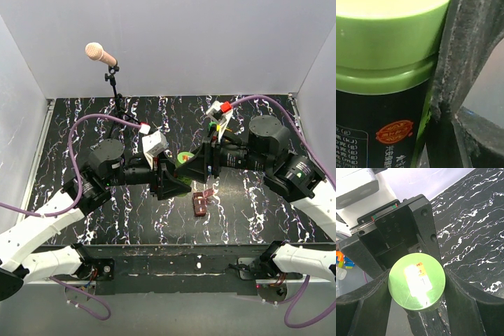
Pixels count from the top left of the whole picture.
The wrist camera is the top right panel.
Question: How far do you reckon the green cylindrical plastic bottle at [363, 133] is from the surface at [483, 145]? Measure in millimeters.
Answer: roughly 36 millimetres

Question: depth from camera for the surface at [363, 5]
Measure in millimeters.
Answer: Looks like 65 millimetres.

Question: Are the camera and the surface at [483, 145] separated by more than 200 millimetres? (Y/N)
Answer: N.

